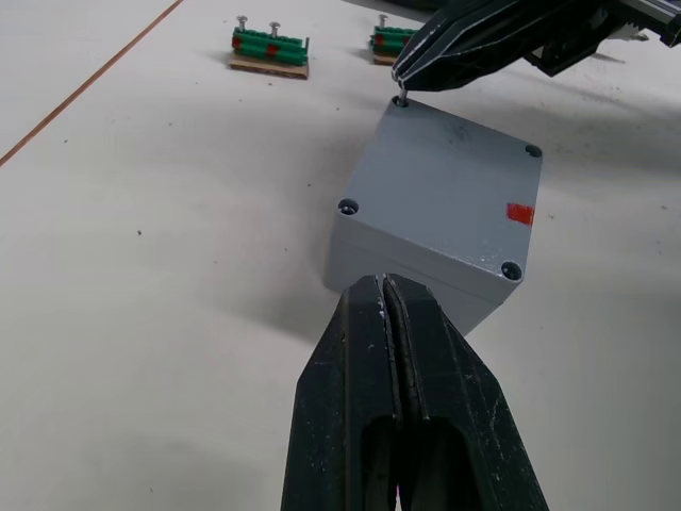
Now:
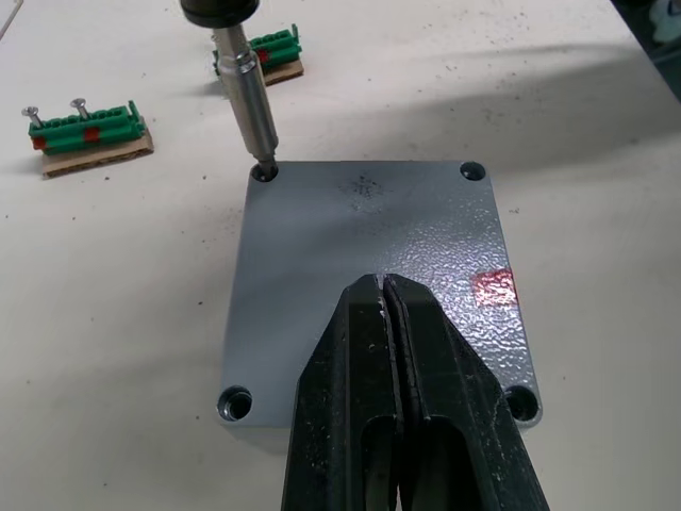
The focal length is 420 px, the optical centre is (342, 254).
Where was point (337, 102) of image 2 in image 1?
[450, 95]
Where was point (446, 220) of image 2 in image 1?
[505, 170]
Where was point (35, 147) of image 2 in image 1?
[232, 44]
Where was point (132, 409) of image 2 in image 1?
[246, 227]
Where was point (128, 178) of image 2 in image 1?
[284, 89]
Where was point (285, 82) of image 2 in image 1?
hidden
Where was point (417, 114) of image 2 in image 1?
[507, 125]
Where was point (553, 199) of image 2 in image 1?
[585, 218]
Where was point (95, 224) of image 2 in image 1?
[254, 109]
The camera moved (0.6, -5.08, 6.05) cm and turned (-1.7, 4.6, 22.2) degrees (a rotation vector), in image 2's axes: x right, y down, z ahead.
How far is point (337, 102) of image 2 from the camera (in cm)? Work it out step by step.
Same point in image 1: (450, 95)
Lens distortion: small
Without the rotation = (450, 95) rotated by (1.7, -4.6, -22.2) degrees = (347, 60)
Parallax in y = 60 - 102 = -42 px
Pixels from centre = 60 - 254 = -194 px
Depth = (focal length · move down - pixels from centre · move ahead) / parallax = (420 · (-5.08) - (-194) · 6.05) / (-42) = (-2133.6 - (-1173.7)) / (-42) = -959.9 / (-42) = 22.9 cm
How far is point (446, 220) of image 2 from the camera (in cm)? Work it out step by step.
Same point in image 1: (505, 170)
Lens distortion: small
Without the rotation = (505, 170) rotated by (1.7, -4.6, -22.2) degrees = (424, 111)
Parallax in y = 111 - 220 = -109 px
Pixels from centre = 111 - 254 = -143 px
Depth = (focal length · move down - pixels from centre · move ahead) / parallax = (420 · (-5.08) - (-143) · 6.05) / (-109) = (-2133.6 - (-865.15)) / (-109) = -1268.45 / (-109) = 11.6 cm
